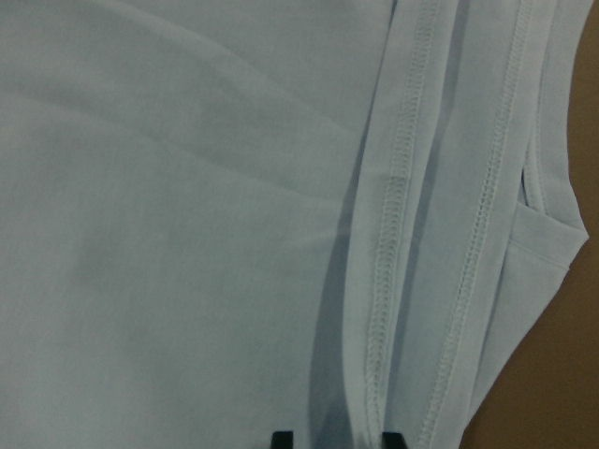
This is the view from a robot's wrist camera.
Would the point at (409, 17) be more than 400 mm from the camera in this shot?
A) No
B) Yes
A)
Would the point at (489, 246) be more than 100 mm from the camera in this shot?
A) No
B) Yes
B)
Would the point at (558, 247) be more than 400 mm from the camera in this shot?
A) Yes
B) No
B)
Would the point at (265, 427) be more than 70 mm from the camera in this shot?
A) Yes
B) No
A)
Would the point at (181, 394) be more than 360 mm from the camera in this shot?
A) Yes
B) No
B)
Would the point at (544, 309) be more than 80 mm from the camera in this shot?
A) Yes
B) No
A)
